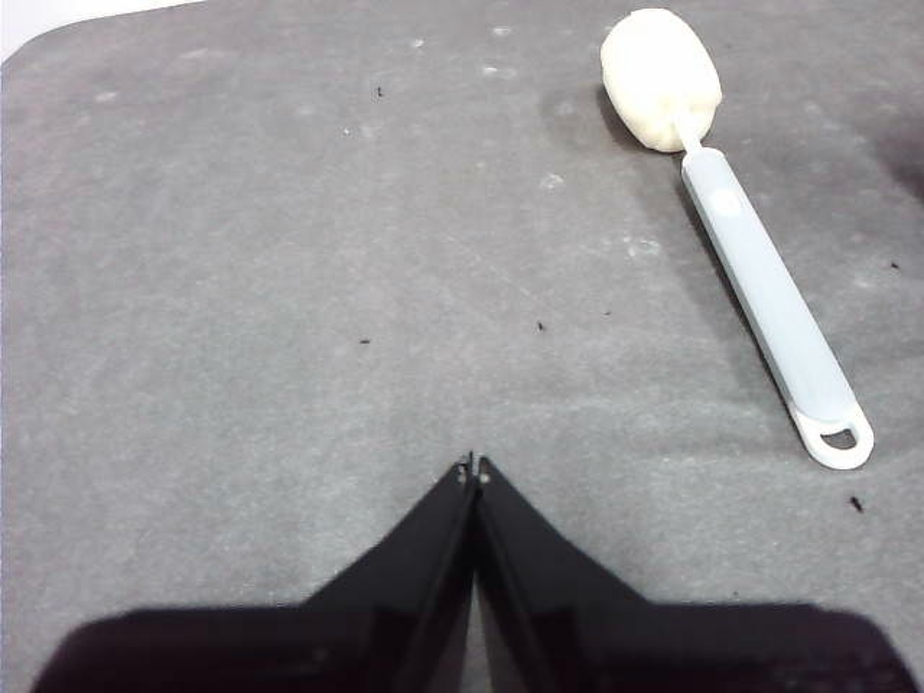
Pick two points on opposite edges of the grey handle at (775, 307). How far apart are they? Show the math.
True size ≈ 1.9 cm
Endpoints: (750, 320), (800, 295)
Size in pixels = sqrt((800 - 750)^2 + (320 - 295)^2) = 56 px
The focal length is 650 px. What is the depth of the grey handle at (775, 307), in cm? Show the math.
Distance = focal length * true size / size in pixels = 650 * 1.9 / 56 = 22.1 cm
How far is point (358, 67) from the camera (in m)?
0.480
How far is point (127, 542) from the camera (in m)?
0.213
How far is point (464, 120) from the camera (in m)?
0.404
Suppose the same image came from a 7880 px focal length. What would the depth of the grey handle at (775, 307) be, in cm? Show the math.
Distance = focal length * true size / size in pixels = 7880 * 1.9 / 56 = 267.4 cm
